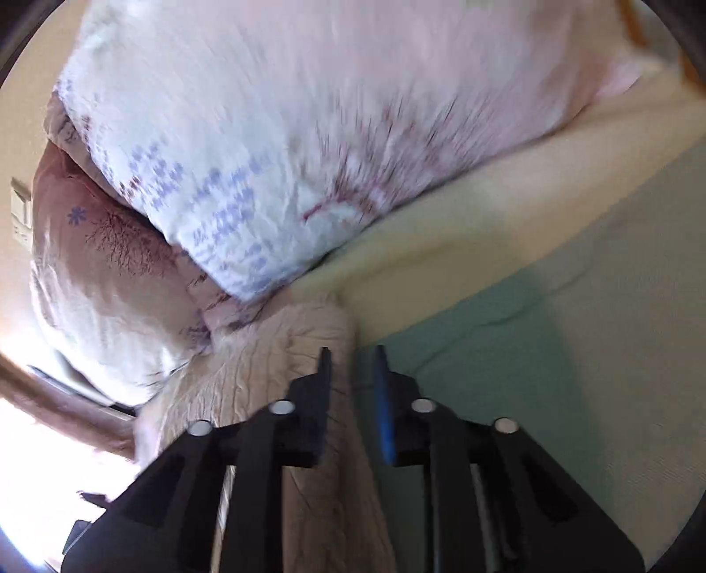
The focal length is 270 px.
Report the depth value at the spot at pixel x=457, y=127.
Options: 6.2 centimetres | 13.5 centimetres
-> 13.5 centimetres
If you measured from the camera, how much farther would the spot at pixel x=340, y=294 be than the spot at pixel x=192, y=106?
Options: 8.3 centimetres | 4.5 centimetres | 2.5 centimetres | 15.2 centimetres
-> 8.3 centimetres
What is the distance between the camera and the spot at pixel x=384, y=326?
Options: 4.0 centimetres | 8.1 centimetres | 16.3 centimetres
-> 16.3 centimetres
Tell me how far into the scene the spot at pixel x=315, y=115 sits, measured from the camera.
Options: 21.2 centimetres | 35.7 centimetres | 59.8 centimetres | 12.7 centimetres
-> 12.7 centimetres
